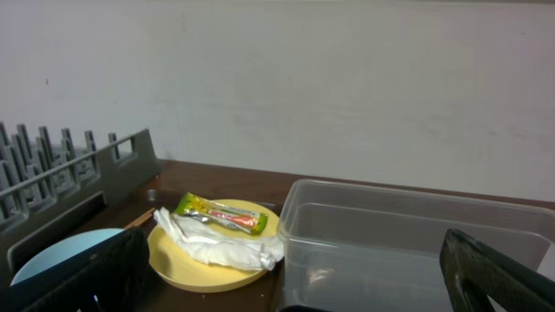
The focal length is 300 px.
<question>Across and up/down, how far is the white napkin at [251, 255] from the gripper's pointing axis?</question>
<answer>left 4.6 centimetres, then down 18.6 centimetres</answer>
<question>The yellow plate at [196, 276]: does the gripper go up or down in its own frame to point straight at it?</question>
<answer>down</answer>
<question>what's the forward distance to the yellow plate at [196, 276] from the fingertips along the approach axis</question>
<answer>18.8 centimetres</answer>
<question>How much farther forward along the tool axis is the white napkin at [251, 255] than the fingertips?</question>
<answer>18.7 centimetres</answer>
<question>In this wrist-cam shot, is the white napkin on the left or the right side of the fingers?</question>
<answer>left</answer>
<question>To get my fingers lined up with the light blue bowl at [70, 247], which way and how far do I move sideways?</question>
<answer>left 25.8 centimetres</answer>
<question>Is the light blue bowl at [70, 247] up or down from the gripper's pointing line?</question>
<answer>down</answer>
